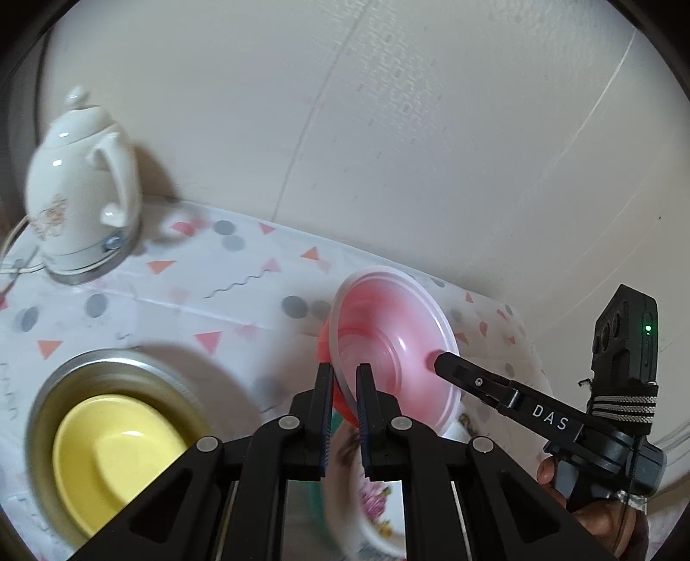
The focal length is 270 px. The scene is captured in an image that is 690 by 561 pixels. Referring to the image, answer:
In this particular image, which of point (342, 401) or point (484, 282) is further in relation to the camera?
point (484, 282)

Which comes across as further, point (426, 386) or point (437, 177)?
point (437, 177)

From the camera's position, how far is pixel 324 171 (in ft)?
1.065

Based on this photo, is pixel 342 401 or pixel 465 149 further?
pixel 465 149

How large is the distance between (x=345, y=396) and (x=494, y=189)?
41.8 centimetres

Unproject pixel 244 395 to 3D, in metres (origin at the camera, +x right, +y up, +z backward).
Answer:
(-0.085, -0.084, -0.212)

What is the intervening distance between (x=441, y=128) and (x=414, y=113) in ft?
0.150

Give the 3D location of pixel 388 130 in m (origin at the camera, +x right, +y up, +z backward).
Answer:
(0.060, 0.218, -0.285)

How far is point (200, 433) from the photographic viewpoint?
0.477 ft

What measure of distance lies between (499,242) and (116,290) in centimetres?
61.8

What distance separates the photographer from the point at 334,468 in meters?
0.173

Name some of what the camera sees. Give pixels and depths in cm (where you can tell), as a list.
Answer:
- patterned cloth [241,292]: 27.7 cm
- metal bowl [55,388]
- white kettle [77,190]
- pink plastic bowl [387,340]: 20.4 cm
- yellow bowl [117,453]

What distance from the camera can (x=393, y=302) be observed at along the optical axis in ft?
0.627

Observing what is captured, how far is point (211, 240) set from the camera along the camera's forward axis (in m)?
0.301

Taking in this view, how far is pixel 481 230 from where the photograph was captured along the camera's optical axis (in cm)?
42.9

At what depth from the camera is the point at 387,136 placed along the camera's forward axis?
0.954ft

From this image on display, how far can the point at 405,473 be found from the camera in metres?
0.062

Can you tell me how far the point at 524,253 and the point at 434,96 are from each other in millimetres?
411
